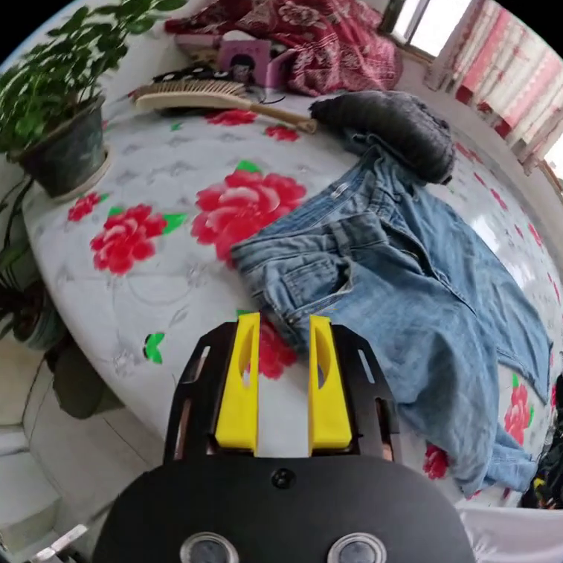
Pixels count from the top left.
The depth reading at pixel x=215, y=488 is 3 centimetres.
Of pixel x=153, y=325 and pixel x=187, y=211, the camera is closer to pixel x=153, y=325.
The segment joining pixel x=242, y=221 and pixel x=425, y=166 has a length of 38 centimetres.
